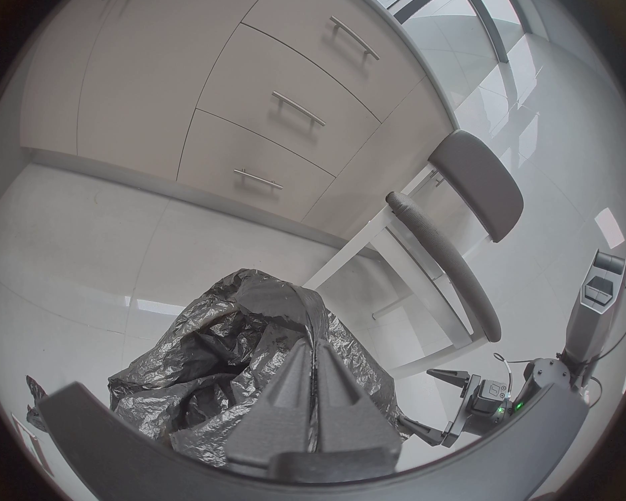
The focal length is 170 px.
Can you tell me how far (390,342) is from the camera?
715mm

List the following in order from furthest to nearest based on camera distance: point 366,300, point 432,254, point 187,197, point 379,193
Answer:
point 366,300 → point 379,193 → point 187,197 → point 432,254

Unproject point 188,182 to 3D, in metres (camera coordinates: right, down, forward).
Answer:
(-0.367, -0.202, 0.423)

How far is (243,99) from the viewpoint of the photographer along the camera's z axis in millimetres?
305

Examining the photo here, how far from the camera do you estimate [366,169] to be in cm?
54.8

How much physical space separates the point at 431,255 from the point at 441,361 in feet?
0.88

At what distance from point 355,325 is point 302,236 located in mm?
463

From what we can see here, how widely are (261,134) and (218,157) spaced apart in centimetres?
13.2

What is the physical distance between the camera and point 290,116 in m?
0.37

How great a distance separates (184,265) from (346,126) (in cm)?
58.7

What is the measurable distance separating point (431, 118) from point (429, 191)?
0.35 m

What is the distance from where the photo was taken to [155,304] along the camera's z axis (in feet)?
0.98

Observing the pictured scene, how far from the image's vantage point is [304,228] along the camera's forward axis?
30.32 inches

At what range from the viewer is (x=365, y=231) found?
30.2 centimetres

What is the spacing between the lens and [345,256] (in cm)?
33.4

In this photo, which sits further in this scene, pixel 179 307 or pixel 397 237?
pixel 179 307

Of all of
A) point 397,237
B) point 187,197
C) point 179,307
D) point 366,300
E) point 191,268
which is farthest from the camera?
point 366,300

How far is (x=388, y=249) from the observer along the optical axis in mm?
292

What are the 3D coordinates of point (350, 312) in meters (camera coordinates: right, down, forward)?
(0.157, 0.259, 0.693)

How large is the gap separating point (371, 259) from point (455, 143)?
85.0cm

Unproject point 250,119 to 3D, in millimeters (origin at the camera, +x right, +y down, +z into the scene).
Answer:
(-154, -323, 348)

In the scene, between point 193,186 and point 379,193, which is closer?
point 193,186
